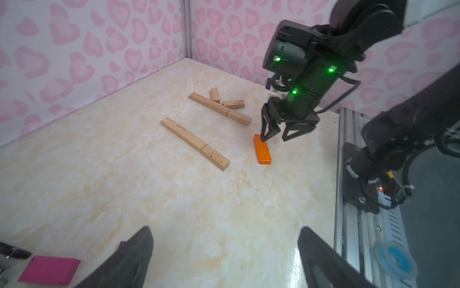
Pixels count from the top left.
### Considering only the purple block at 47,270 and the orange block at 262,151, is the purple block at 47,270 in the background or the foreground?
the foreground

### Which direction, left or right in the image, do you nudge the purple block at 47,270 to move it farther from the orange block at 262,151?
left

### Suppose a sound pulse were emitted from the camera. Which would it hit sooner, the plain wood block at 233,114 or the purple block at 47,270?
the purple block

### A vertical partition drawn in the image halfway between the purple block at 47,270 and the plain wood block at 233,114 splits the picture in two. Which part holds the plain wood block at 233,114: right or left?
right

